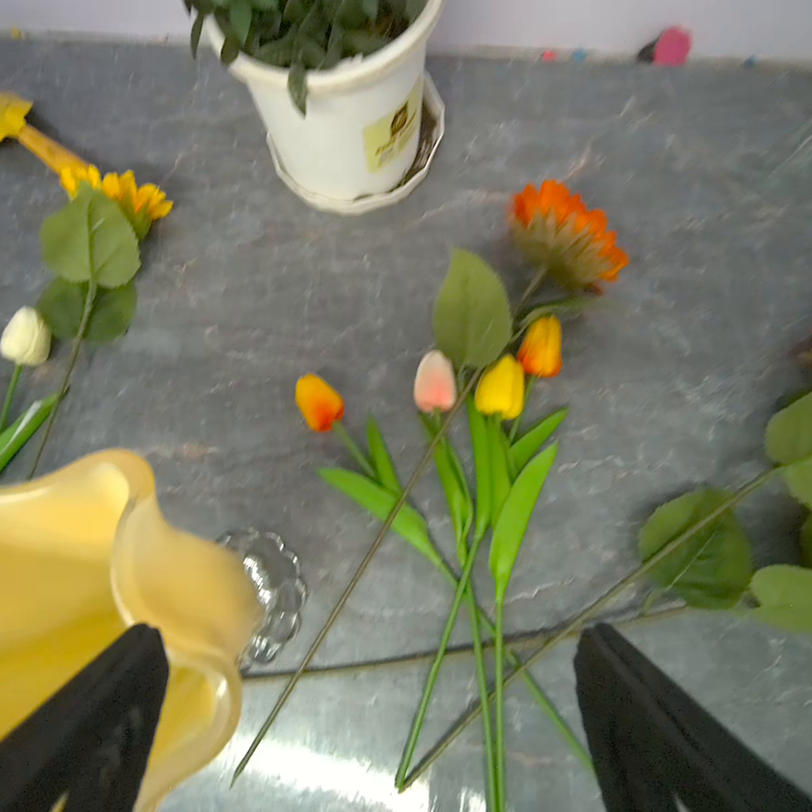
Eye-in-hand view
To drag a cursor across this photo from the thin brownish flower stem near x=752, y=486 to the tulip stem near x=7, y=401, which way would you move the mouse, left or right?
(1) right
(2) left
(2)
Which is horizontally closer to the image's right edge, the orange flower near x=562, y=235 or the tulip stem near x=7, y=401?
(1) the tulip stem
(2) the orange flower
(2)
If the image's left-right axis were kept as is, which side of the orange flower near x=562, y=235 would the thin brownish flower stem near x=752, y=486 be on: right or left?
(1) right
(2) left
(1)
